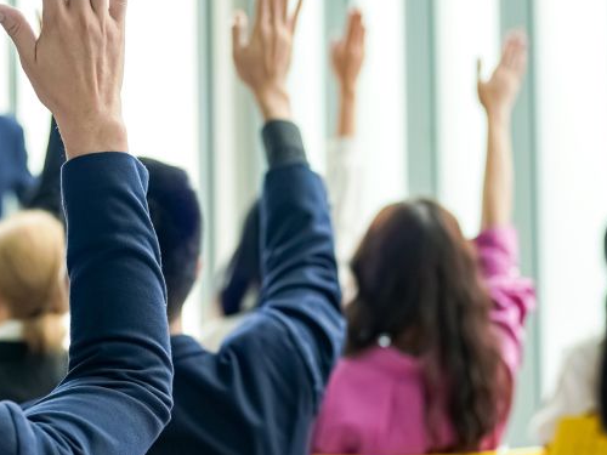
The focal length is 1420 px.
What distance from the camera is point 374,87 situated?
705 centimetres

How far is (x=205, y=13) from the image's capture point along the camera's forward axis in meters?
8.10

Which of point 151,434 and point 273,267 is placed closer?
point 151,434

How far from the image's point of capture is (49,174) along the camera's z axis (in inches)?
158

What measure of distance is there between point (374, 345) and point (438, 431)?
240 millimetres

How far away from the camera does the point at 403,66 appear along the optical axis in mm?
6832

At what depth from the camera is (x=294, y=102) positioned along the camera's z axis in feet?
25.3

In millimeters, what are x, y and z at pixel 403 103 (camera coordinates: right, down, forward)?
(477, -593, 6836)

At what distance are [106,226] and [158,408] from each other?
0.17 metres

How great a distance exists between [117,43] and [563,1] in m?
4.87

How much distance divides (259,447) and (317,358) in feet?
0.57

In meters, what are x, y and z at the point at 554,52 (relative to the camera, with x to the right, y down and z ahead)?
(1.04, -0.73, 5.99)

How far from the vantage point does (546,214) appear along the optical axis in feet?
19.7

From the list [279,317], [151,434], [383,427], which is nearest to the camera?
[151,434]

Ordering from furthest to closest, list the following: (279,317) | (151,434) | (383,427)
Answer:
1. (383,427)
2. (279,317)
3. (151,434)

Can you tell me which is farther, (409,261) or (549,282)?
(549,282)

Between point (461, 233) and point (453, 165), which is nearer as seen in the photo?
point (461, 233)

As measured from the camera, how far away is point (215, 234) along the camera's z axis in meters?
8.08

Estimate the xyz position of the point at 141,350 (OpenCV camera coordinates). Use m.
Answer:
(-0.14, 0.11, 1.23)

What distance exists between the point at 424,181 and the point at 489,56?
27.6 inches

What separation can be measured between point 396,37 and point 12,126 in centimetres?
200

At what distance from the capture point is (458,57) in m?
6.55

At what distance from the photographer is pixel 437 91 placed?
21.8ft
